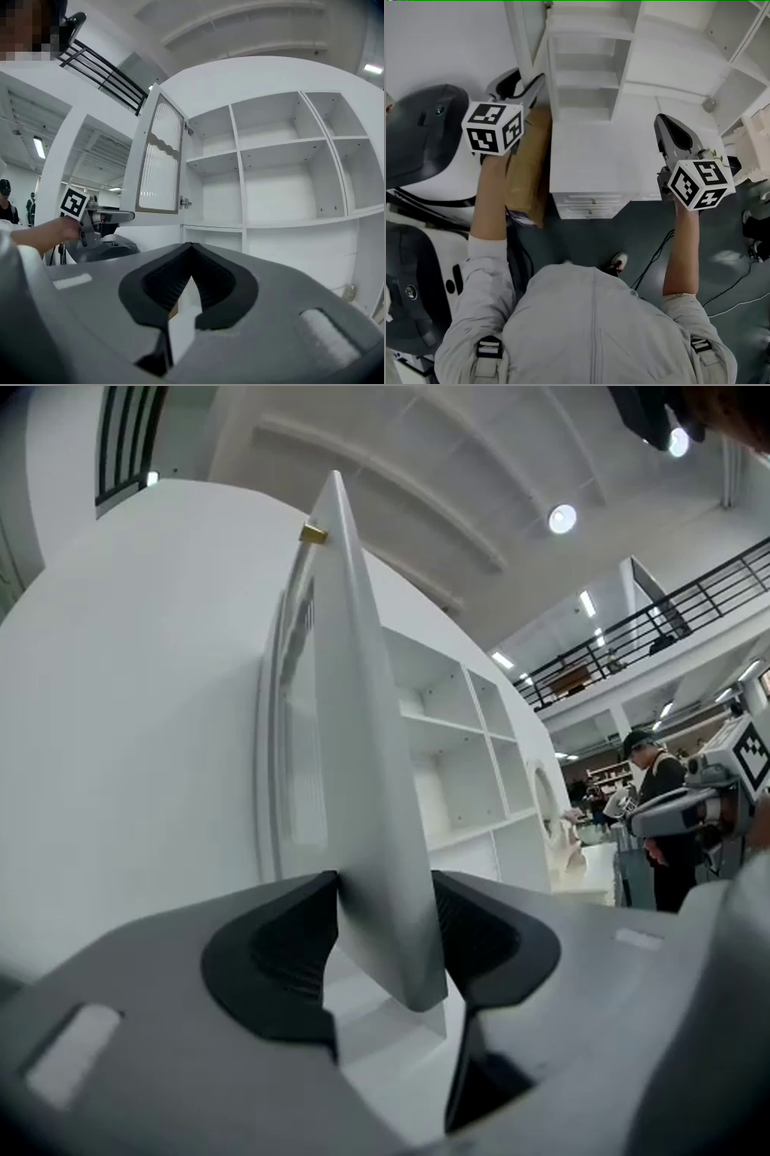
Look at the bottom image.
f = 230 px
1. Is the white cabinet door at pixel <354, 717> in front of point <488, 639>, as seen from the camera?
yes
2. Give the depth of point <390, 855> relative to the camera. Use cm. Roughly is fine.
9
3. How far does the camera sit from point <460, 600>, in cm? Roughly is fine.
439
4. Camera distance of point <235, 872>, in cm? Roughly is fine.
41
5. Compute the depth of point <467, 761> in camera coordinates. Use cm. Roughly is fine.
81
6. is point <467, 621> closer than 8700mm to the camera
yes
